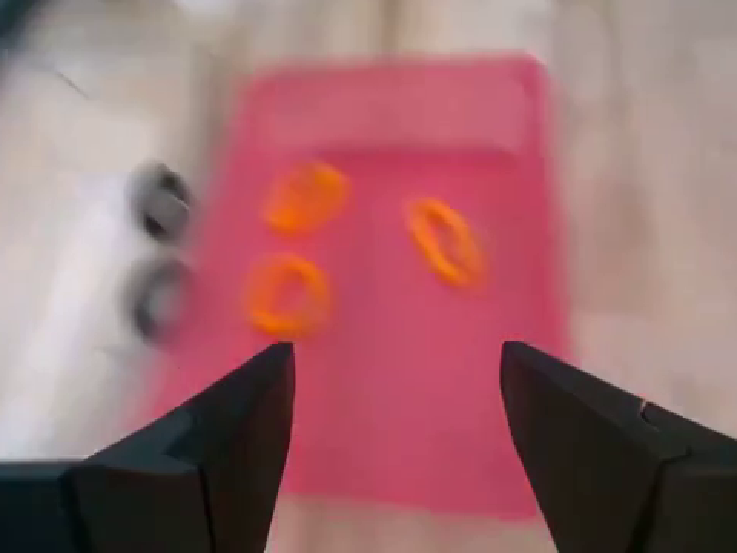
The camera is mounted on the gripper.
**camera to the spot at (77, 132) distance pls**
Approximately 17.0 inches

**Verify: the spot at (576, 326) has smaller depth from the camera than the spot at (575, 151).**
Yes

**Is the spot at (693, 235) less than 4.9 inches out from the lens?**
No

